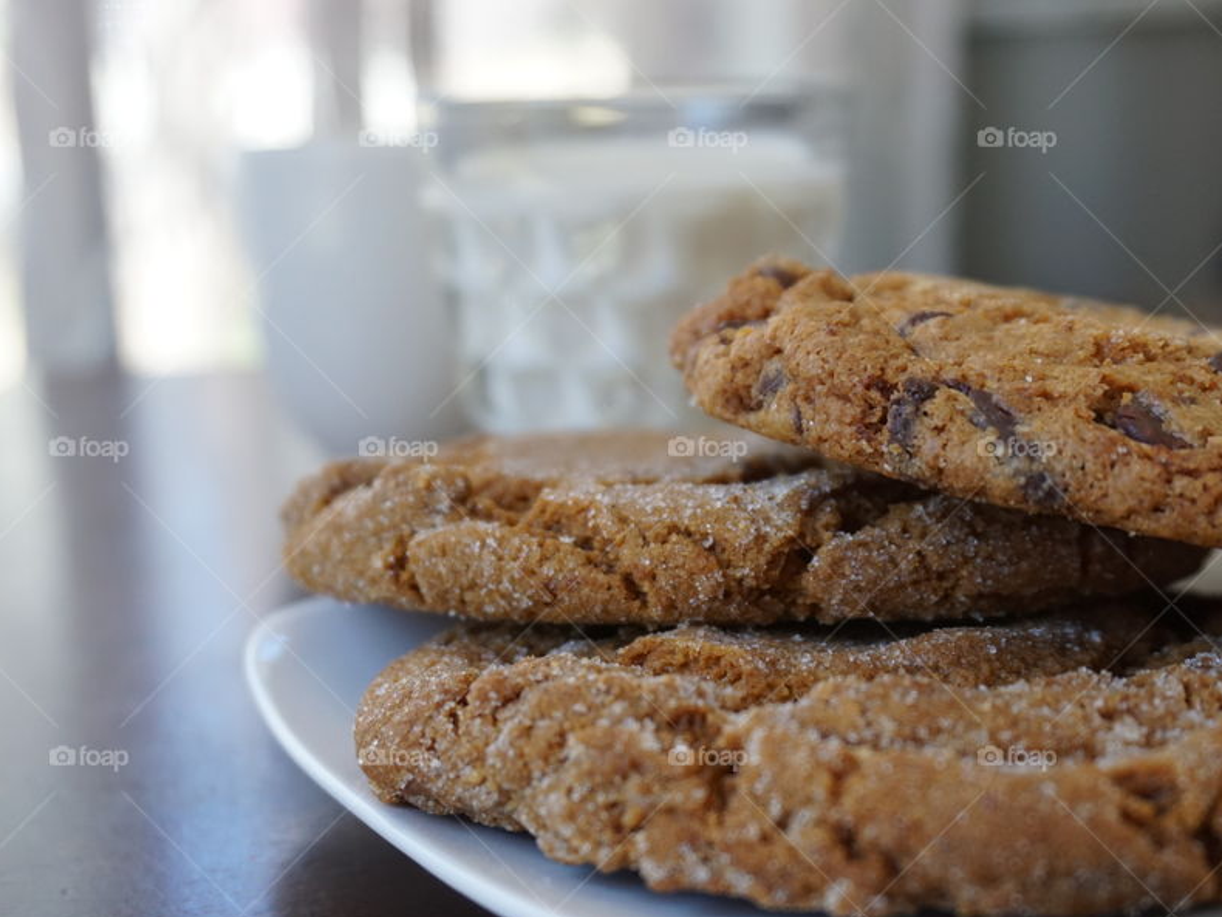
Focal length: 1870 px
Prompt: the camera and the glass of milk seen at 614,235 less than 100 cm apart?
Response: Yes

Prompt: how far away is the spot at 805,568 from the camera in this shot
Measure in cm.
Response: 25.1 cm

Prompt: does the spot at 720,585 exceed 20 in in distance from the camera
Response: No

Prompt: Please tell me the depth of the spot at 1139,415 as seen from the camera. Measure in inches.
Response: 9.4 in

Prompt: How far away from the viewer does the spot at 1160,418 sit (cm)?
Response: 23.7 cm

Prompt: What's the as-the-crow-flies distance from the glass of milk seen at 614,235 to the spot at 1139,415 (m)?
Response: 0.167 m

